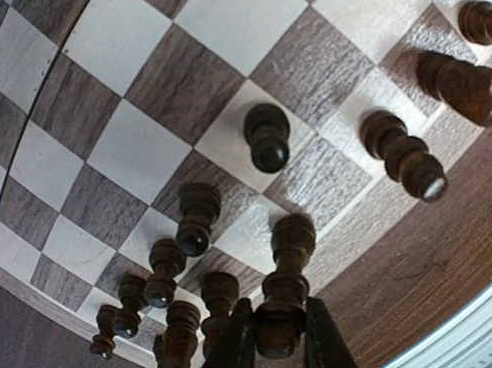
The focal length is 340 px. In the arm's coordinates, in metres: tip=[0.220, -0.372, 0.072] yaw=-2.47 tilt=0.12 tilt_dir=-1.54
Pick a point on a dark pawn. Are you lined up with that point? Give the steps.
Dark pawn: pixel (266, 128)
Spot straight below the gripper: (280, 313)
Offset right in the image ≈ -0.002 m
Offset up in the image ≈ 0.052 m
Image right, in the arm's axes = (cos(yaw), sin(yaw)) = (cos(-2.47), sin(-2.47)) = (-0.783, -0.622)
Image up, in the arm's axes = (-sin(yaw), cos(yaw)) = (0.622, -0.783)
Move = offset right × image right + offset up × image up = -0.002 × (-0.783, -0.622) + 0.052 × (0.622, -0.783) = (0.034, -0.039) m
Goal = tip + move = (0.220, -0.372) + (0.034, -0.039) = (0.254, -0.411) m
Length of the move = √(0.034² + (-0.039)²) = 0.052 m
Lined up (within 0.02 m)? 0.052 ≥ 0.02, so no
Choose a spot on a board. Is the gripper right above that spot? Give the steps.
Board: pixel (121, 24)
Spot straight below the gripper: (280, 313)
Offset right in the image ≈ -0.048 m
Offset up in the image ≈ 0.084 m
Image right, in the arm's axes = (cos(yaw), sin(yaw)) = (cos(-2.47), sin(-2.47)) = (-0.783, -0.622)
Image up, in the arm's axes = (-sin(yaw), cos(yaw)) = (0.622, -0.783)
Move = offset right × image right + offset up × image up = -0.048 × (-0.783, -0.622) + 0.084 × (0.622, -0.783) = (0.090, -0.036) m
Goal = tip + move = (0.220, -0.372) + (0.090, -0.036) = (0.310, -0.408) m
Length of the move = √(0.090² + (-0.036)²) = 0.097 m
Lined up (within 0.02 m)? 0.097 ≥ 0.02, so no
